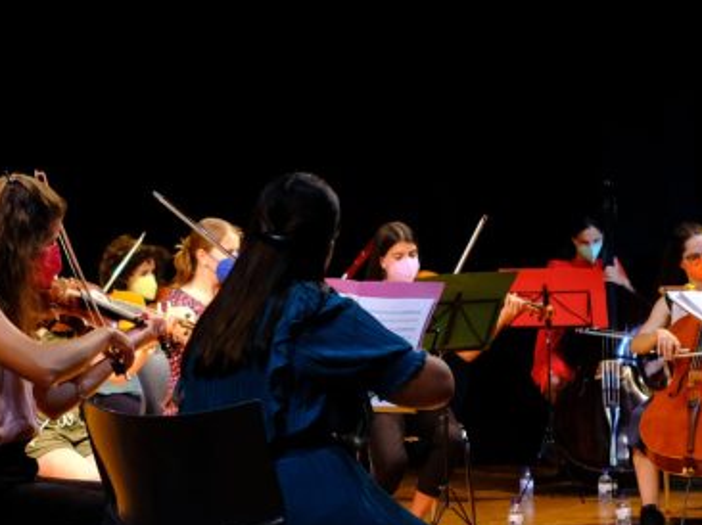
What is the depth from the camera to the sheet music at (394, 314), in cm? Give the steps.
Edge pixels: (328, 283), (442, 286)
Real span across the line of sight ≈ 31.1 cm
Span in the image = sqrt((442 - 328)^2 + (286 - 283)^2) = 114 px
Focal length ≈ 1690 px
Distance from the camera = focal length * real span / span in the image = 1690 * 31.1 / 114 = 461.0 cm
